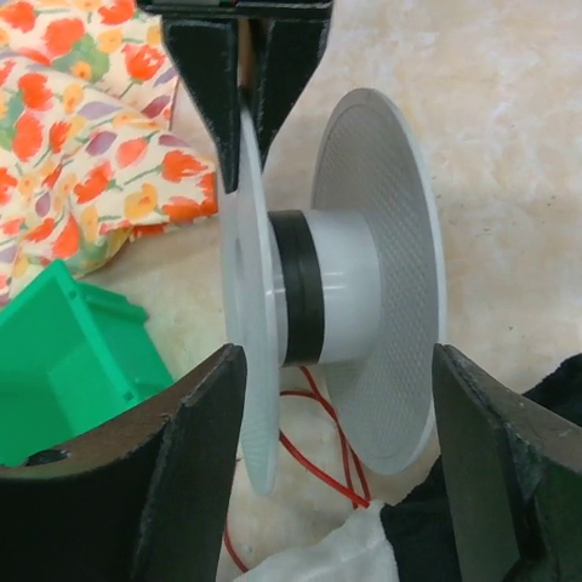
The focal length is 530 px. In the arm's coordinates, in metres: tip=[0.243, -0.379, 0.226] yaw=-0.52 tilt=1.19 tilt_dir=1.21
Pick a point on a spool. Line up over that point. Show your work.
Spool: pixel (335, 302)
Spot straight below the gripper: (406, 388)
Gap right in the image ~ -0.032 m
Gap up in the image ~ 0.039 m
Image right, in the arm's axes = (cos(yaw), sin(yaw)) = (cos(-0.52), sin(-0.52)) = (0.868, -0.497)
Image up, in the arm's axes = (-sin(yaw), cos(yaw)) = (0.497, 0.868)
Move = gap right * image right + gap up * image up = -0.032 * (0.868, -0.497) + 0.039 * (0.497, 0.868) = (-0.008, 0.050) m
Goal = tip + move = (0.243, -0.379) + (-0.008, 0.050) = (0.235, -0.329) m
Distance to move = sqrt((-0.008)**2 + 0.050**2) = 0.051 m
Already lined up (within 0.02 m)? 0.051 >= 0.02, so no
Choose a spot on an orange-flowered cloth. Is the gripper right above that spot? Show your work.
Orange-flowered cloth: pixel (60, 175)
Spot straight below the gripper: (406, 388)
Gap right in the image ~ -0.306 m
Gap up in the image ~ 0.195 m
Image right, in the arm's axes = (cos(yaw), sin(yaw)) = (cos(-0.52), sin(-0.52)) = (0.868, -0.497)
Image up, in the arm's axes = (-sin(yaw), cos(yaw)) = (0.497, 0.868)
Move = gap right * image right + gap up * image up = -0.306 * (0.868, -0.497) + 0.195 * (0.497, 0.868) = (-0.169, 0.321) m
Goal = tip + move = (0.243, -0.379) + (-0.169, 0.321) = (0.074, -0.058) m
Distance to move = sqrt((-0.169)**2 + 0.321**2) = 0.363 m
Lined up (within 0.02 m)? 0.363 >= 0.02, so no
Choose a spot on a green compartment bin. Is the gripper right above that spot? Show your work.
Green compartment bin: pixel (60, 366)
Spot straight below the gripper: (406, 388)
Gap right in the image ~ -0.328 m
Gap up in the image ~ 0.042 m
Image right, in the arm's axes = (cos(yaw), sin(yaw)) = (cos(-0.52), sin(-0.52)) = (0.868, -0.497)
Image up, in the arm's axes = (-sin(yaw), cos(yaw)) = (0.497, 0.868)
Move = gap right * image right + gap up * image up = -0.328 * (0.868, -0.497) + 0.042 * (0.497, 0.868) = (-0.264, 0.199) m
Goal = tip + move = (0.243, -0.379) + (-0.264, 0.199) = (-0.021, -0.180) m
Distance to move = sqrt((-0.264)**2 + 0.199**2) = 0.331 m
Lined up (within 0.02 m)? 0.331 >= 0.02, so no
